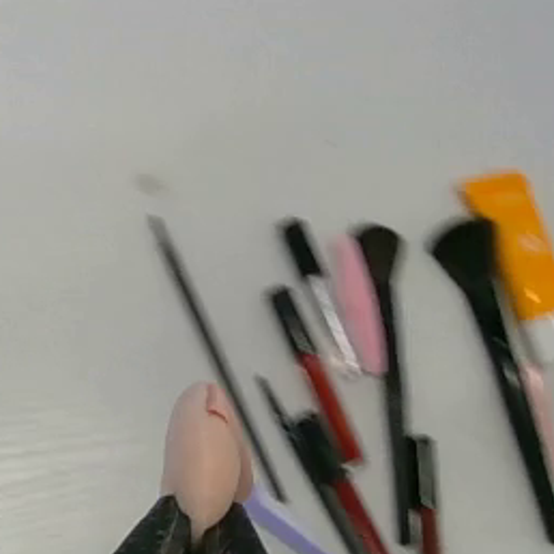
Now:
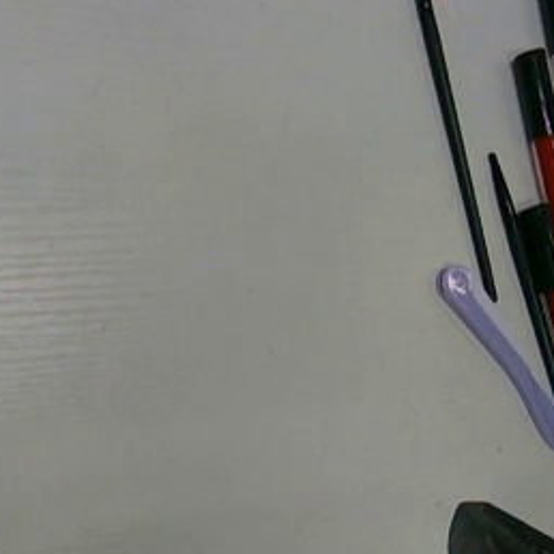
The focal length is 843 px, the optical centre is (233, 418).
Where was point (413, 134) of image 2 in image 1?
[184, 377]
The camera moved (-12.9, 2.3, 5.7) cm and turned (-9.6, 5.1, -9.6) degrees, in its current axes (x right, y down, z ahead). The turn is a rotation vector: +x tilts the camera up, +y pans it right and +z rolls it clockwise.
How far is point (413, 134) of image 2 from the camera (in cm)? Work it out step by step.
Same point in image 1: (184, 377)
Lens distortion: small
Without the rotation = (184, 377) rotated by (9.6, -5.1, 9.6) degrees = (126, 218)
Shift in x = 126 − 413 = -287 px
Pixels from centre = 126 − 233 = -107 px
Depth = (focal length × move right − pixels from centre × move ahead) ÷ shift = (843 × (-12.9) − (-107) × 5.7) ÷ (-287) = (-10874.7 − (-609.9)) ÷ (-287) = -10264.8 ÷ (-287) = 35.8 cm
